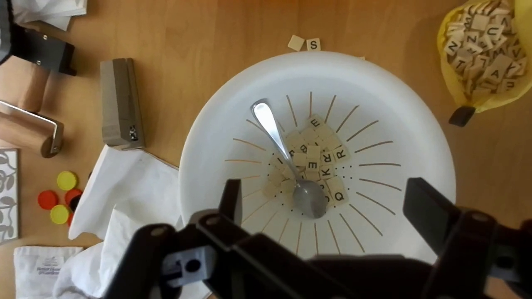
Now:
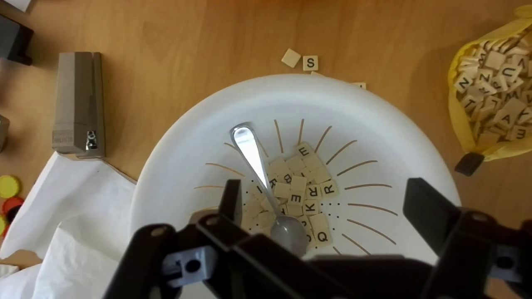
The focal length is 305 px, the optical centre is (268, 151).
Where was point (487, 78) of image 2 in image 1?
[474, 39]
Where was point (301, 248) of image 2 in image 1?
[321, 208]
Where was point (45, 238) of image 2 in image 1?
[102, 222]
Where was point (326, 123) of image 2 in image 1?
[332, 94]
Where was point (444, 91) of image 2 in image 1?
[435, 57]
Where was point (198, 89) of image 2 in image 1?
[218, 79]
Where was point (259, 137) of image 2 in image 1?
[275, 113]
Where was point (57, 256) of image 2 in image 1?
[116, 232]
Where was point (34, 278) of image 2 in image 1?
[99, 252]
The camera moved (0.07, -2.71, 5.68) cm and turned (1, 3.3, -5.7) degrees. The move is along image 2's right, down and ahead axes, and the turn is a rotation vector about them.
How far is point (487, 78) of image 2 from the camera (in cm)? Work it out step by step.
Match in image 1: (474, 39)
Lens distortion: small
With the camera's turn undone = (474, 39) rotated by (-1, -3.3, 5.7) degrees = (458, 68)
Shift in x = 458 - 487 = -29 px
Pixels from centre = 458 - 268 = 190 px
Depth = (focal length × move right - pixels from centre × move ahead) / shift = (305 × 0.07 - 190 × 5.68) / (-29) = (21.35 - 1079.2) / (-29) = -1057.85 / (-29) = 36.5 cm
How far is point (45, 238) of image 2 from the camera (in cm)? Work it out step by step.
Match in image 1: (102, 222)
Lens distortion: small
With the camera's turn undone = (102, 222) rotated by (-1, -3.3, 5.7) degrees = (71, 212)
Shift in x = 71 - 45 = 26 px
Pixels from centre = 71 - 268 = -197 px
Depth = (focal length × move right - pixels from centre × move ahead) / shift = (305 × 0.07 - (-197) × 5.68) / 26 = (21.35 - (-1118.96)) / 26 = 1140.31 / 26 = 43.9 cm
